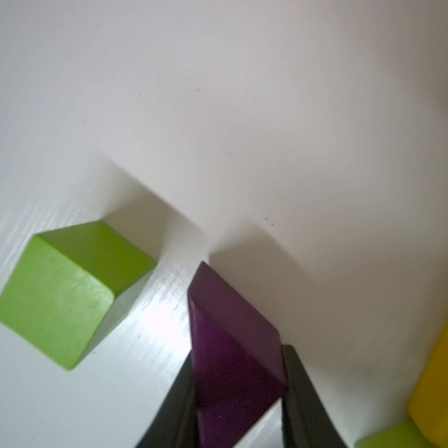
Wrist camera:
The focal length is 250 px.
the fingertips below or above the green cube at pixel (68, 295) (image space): below
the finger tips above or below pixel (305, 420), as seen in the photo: above
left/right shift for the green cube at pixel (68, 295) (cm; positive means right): -5.2
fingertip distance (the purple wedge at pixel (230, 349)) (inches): 1.0
